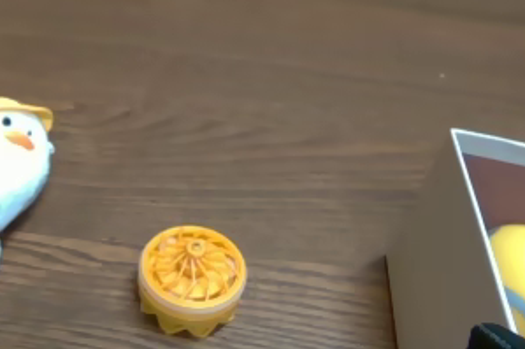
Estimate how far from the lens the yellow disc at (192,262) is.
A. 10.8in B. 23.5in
A
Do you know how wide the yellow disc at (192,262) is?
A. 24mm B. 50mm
B
